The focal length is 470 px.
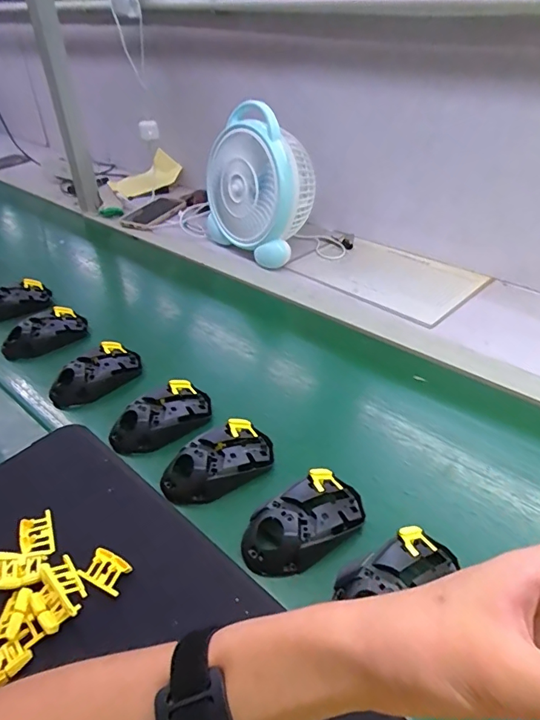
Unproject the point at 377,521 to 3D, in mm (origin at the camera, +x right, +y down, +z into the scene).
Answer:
(101, 152, 439)

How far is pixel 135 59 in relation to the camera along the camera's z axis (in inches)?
43.61

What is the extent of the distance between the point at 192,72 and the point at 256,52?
166 mm

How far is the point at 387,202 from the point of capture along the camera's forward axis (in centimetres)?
94.3

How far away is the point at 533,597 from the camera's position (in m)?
0.193

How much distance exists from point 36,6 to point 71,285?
22.53 inches

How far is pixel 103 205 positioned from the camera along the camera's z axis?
43.90 inches

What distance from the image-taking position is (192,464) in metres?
0.455

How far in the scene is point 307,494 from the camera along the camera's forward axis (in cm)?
43.0

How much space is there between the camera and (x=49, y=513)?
1.421 feet

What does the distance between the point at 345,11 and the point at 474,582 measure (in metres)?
0.898

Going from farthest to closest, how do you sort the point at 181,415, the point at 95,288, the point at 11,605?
the point at 95,288 > the point at 181,415 > the point at 11,605

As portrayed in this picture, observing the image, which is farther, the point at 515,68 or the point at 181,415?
the point at 515,68

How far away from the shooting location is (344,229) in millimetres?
1027

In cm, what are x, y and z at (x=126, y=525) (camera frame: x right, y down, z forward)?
(-13.2, 15.2, 42.9)

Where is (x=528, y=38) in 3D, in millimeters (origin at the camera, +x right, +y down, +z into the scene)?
(364, -454, 658)

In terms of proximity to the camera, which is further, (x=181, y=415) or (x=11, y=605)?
(x=181, y=415)

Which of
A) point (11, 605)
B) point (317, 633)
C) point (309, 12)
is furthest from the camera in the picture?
point (309, 12)

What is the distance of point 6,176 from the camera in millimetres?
1384

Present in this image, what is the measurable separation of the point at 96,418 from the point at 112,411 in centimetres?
2.1

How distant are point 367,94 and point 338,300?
42.5 cm

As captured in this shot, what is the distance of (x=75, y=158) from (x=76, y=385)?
0.716 meters
